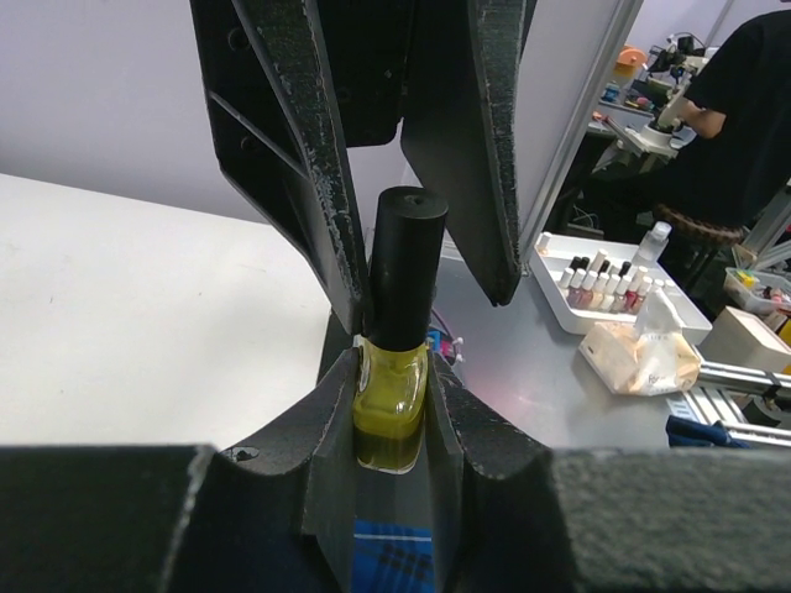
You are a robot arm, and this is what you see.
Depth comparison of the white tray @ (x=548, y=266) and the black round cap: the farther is the white tray.
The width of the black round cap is 0.6 inches.
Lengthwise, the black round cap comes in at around 1.5 inches.
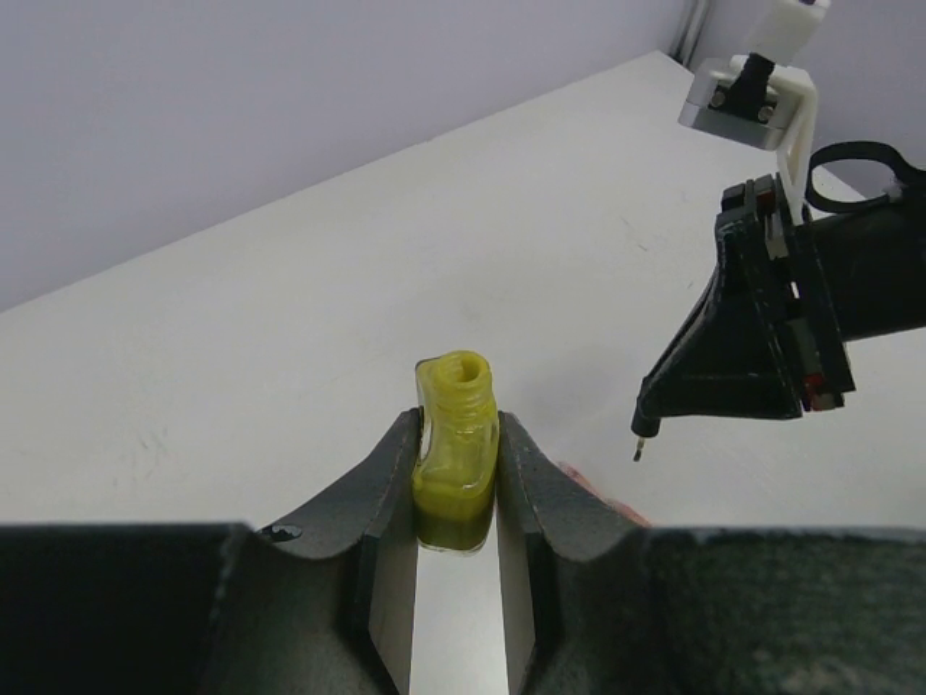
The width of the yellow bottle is 0.6 inches.
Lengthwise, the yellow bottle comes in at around 1.7 inches.
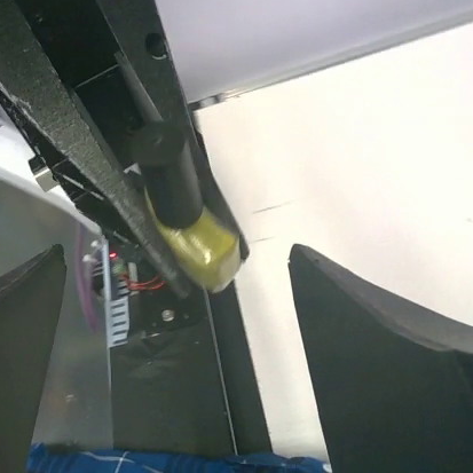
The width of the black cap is 0.5 inches.
